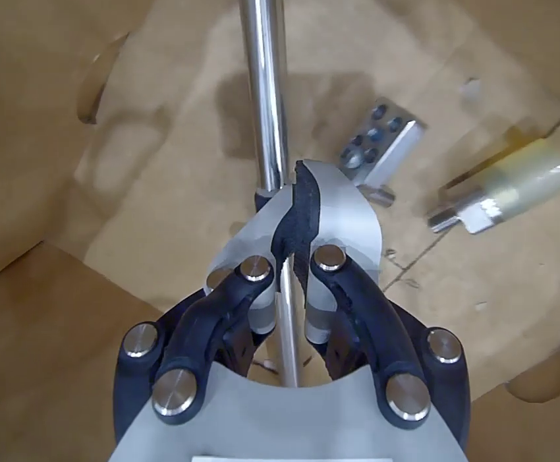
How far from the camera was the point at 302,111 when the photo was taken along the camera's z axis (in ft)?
0.444

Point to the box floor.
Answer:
[164,157]

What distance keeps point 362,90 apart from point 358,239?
7.4cm

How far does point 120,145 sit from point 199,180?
39mm

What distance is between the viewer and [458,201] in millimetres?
136

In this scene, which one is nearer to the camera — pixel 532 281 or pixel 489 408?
pixel 532 281

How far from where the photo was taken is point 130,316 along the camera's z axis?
0.192 meters

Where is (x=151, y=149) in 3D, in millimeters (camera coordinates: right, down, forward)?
(-63, -38, 152)

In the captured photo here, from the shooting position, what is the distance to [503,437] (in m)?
0.193

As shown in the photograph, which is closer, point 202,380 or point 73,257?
point 202,380

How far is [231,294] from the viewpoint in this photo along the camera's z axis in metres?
0.080

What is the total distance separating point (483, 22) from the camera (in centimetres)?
10.5

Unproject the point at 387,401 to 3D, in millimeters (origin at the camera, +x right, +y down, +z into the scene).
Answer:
(20, 33, 65)

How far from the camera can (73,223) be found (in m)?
0.178

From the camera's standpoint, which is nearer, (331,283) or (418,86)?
(331,283)

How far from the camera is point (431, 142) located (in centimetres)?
13.6

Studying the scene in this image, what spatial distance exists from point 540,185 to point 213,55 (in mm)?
149

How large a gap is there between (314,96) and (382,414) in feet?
0.375

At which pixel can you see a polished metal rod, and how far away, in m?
(263, 65), 0.112 m
